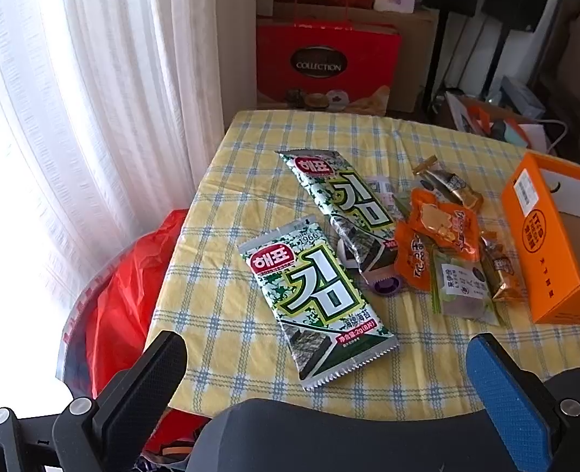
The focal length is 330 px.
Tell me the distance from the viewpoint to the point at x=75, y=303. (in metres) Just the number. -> 0.416
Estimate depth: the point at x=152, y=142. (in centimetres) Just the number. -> 41.7
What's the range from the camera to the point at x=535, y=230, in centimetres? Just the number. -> 26.6
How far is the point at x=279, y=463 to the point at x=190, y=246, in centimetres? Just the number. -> 21.3
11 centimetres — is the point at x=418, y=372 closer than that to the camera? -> no
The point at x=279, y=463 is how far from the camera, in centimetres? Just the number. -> 16.9
